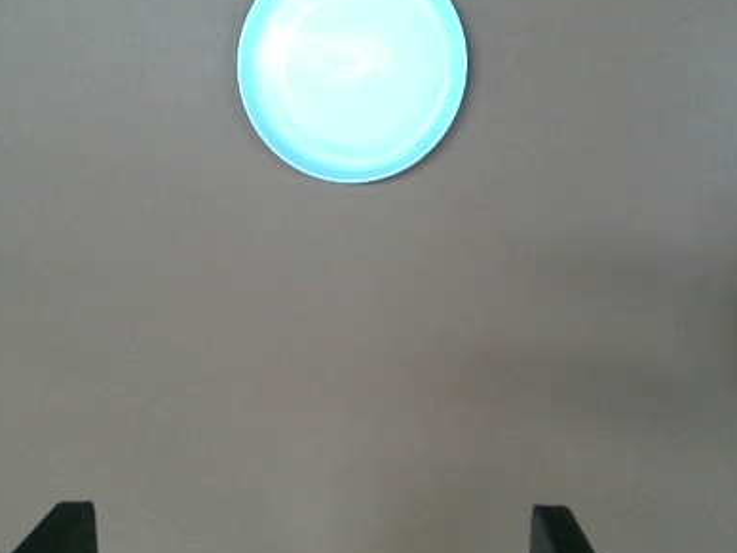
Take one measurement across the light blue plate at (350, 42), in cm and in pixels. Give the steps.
Actual span: about 18.4 cm
Edges: (238, 63), (466, 63)
Span in pixels = 466 - 238 = 228 px
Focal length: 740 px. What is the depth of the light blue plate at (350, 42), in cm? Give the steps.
Distance from the camera = focal length * actual span / span in pixels = 740 * 18.4 / 228 = 59.7 cm
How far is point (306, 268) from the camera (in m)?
0.642
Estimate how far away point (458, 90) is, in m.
0.586
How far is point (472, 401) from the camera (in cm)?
64.8
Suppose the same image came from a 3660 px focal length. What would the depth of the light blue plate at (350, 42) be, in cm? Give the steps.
Distance from the camera = focal length * actual span / span in pixels = 3660 * 18.4 / 228 = 295.4 cm
